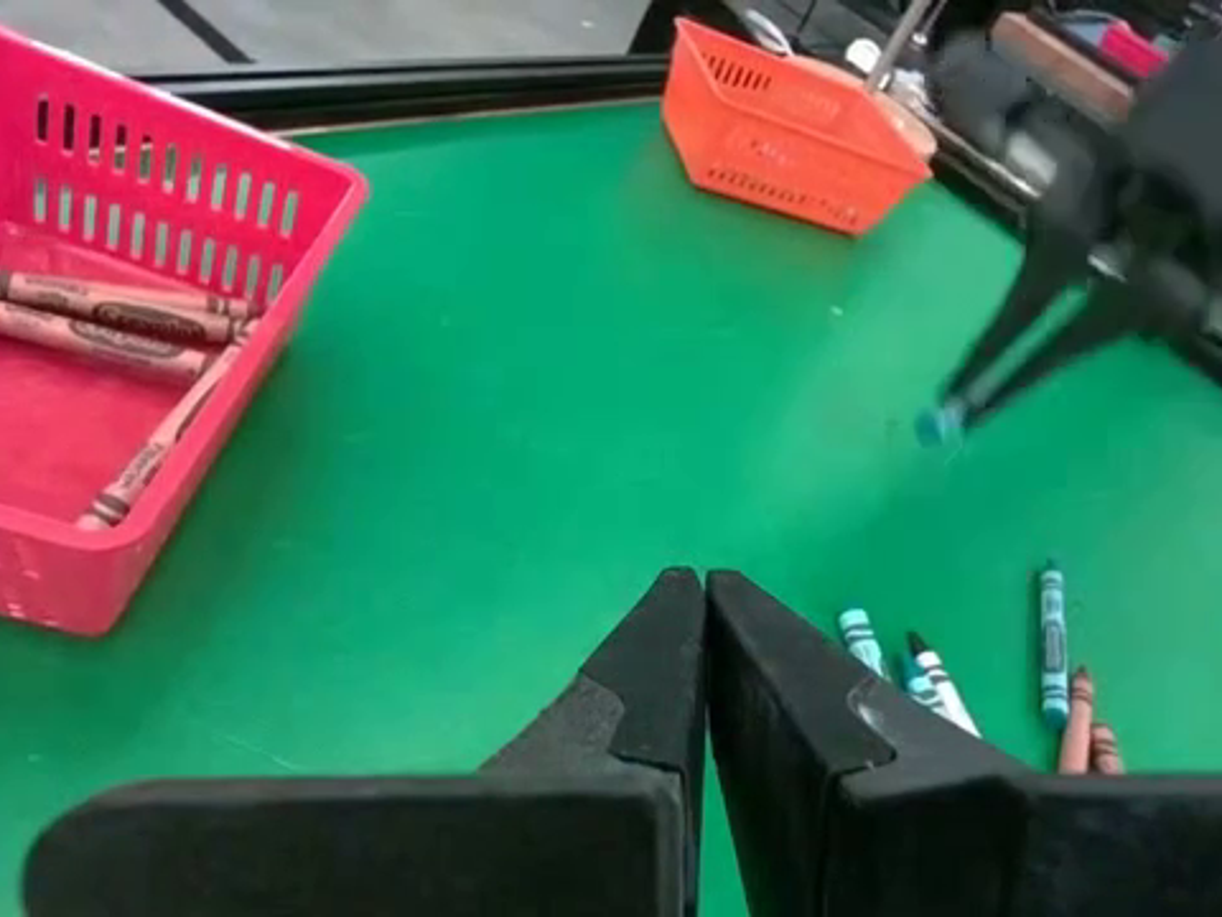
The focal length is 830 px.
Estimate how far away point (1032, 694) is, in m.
0.30
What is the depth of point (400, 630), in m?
0.22
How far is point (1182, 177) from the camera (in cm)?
26.1
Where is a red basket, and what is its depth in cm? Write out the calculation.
Position in the image: (790, 143)
Endpoints: (665, 93), (916, 185)
Size in pixels = sqrt((916 - 665)^2 + (185 - 93)^2) = 267 px
True size: about 16.3 cm
Distance from the camera = focal length * true size / size in pixels = 830 * 16.3 / 267 = 50.7 cm
